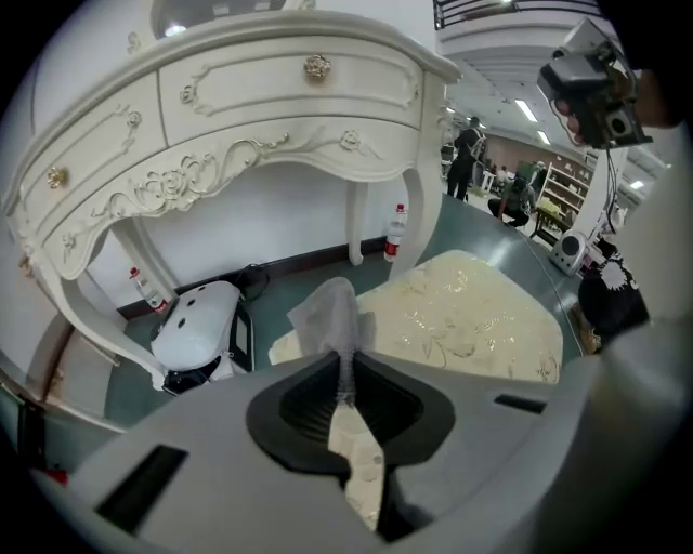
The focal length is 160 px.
The image puts the point at (223, 313) at a depth of 39.7 cm.
The camera's distance to the point at (421, 169) comes out to 27.7 cm.
In camera coordinates, the point at (282, 174) has a depth of 52.9 cm.
